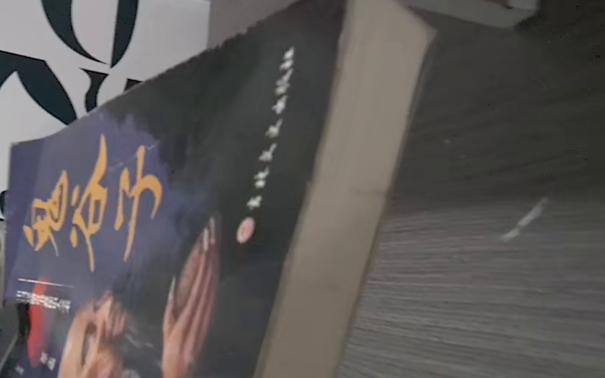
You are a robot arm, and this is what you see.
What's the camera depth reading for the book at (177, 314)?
0.089 meters.
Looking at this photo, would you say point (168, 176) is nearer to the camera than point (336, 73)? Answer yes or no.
No.
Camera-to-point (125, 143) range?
0.128 meters.
